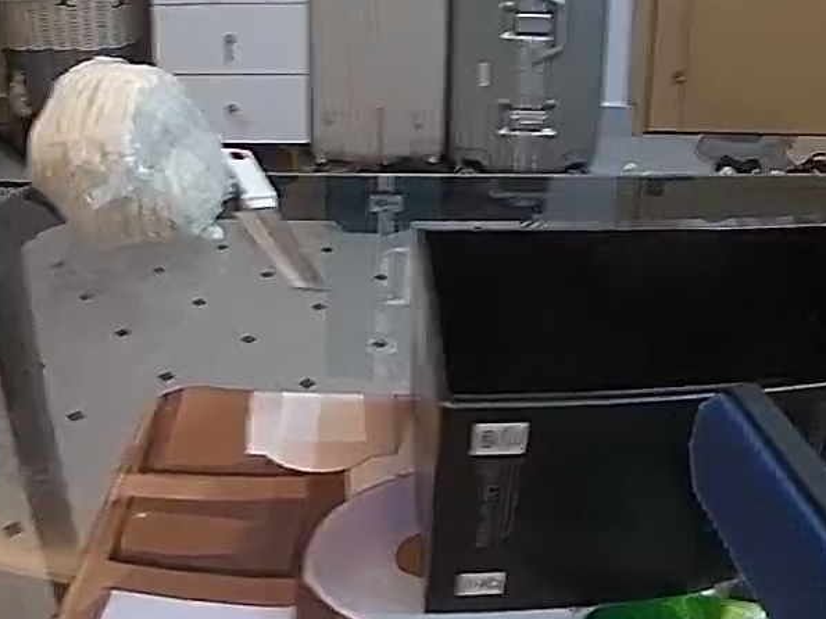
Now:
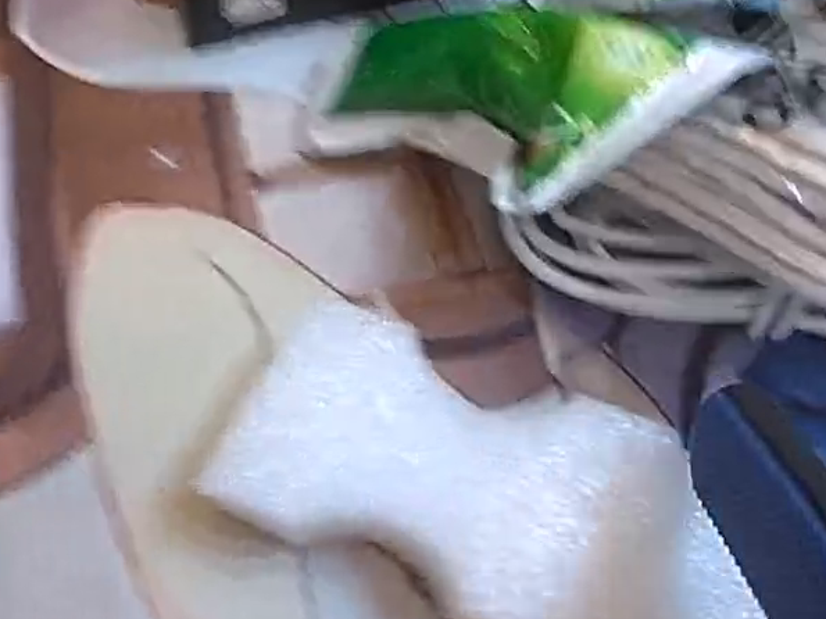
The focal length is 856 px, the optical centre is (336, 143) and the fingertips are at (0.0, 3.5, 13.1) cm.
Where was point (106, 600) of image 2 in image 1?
out of view
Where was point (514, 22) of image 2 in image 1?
[685, 606]
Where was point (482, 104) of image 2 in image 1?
out of view
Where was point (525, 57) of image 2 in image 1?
out of view
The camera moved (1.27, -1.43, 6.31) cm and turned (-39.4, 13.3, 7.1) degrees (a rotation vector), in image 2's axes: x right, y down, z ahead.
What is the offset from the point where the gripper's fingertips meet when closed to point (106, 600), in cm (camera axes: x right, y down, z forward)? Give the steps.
In image 1: out of view, so can't triangulate
Estimated depth: about 12.1 cm
Right of the camera: about -3.7 cm
Down from the camera: about 7.4 cm
Offset = (right, down, depth) - fingertips = (-3.7, 7.4, 12.1) - (0.0, 3.5, 13.1) = (-3.7, 3.9, -1.0) cm
Between the fingers? no
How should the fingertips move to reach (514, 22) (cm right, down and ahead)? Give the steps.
In image 1: (685, 606)
Lens distortion: too large to triangulate
Estimated depth: about 13.5 cm
Right of the camera = (x - centre x) * depth / focal length = (514 - 336) * 13.5 / 856 = 2.8 cm
Down from the camera = (y - centre y) * depth / focal length = (22 - 143) * 13.5 / 856 = -1.9 cm
Offset = (right, down, depth) - fingertips = (2.8, -1.9, 13.5) - (0.0, 3.5, 13.1) = (2.8, -5.4, 0.4) cm
Between the fingers? no
